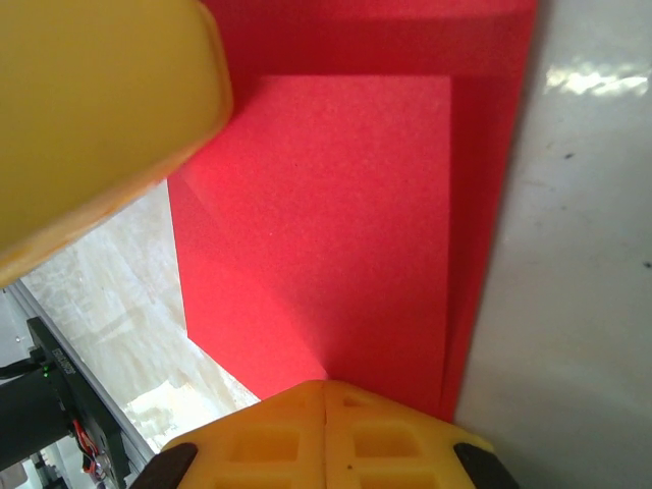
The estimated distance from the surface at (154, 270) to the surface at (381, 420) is 10.5 centimeters.
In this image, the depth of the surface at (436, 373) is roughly 6.8 centimeters.
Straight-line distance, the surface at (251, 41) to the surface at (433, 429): 7.7 centimeters.
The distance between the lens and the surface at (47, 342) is 33.3 centimeters.
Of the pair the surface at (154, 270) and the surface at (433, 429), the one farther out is the surface at (154, 270).
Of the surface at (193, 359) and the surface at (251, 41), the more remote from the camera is the surface at (193, 359).
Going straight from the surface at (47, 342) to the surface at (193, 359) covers 26.9 centimeters.
